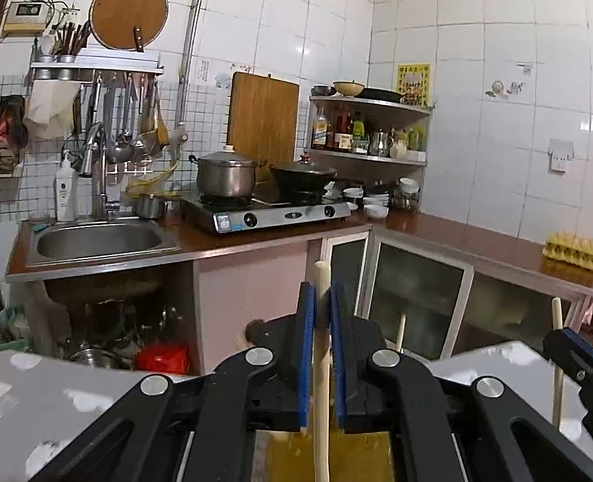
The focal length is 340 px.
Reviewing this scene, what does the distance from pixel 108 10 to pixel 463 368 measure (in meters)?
1.708

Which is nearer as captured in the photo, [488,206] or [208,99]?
[208,99]

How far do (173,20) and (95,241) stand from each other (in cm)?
103.8

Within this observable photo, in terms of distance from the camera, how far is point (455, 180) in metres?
1.814

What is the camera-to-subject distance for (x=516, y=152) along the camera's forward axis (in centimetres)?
150.0

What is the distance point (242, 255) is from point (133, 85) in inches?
33.94

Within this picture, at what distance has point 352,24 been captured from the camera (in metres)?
1.935

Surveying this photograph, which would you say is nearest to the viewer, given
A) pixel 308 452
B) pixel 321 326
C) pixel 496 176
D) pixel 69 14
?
pixel 321 326

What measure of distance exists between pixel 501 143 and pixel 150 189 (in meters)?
1.823

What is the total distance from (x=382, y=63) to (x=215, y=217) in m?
1.703

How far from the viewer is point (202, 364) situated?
1212 mm

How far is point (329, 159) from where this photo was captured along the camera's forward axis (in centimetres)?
207.8

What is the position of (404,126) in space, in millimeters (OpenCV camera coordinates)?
(677, -717, 1955)

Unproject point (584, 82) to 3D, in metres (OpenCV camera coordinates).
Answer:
(1.474, -0.783, 1.103)

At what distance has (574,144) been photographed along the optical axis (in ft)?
4.050

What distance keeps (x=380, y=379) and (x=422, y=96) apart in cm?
218.1

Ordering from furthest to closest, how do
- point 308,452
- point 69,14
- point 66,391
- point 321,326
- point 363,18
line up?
point 363,18 > point 69,14 > point 66,391 > point 308,452 > point 321,326

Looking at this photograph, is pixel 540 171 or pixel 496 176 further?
pixel 496 176

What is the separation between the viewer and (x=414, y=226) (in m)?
1.655

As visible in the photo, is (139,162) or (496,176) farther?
(496,176)

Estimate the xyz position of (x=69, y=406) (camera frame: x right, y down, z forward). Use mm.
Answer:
(-328, 244, 358)

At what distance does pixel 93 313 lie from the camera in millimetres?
1257

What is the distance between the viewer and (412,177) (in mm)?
2030
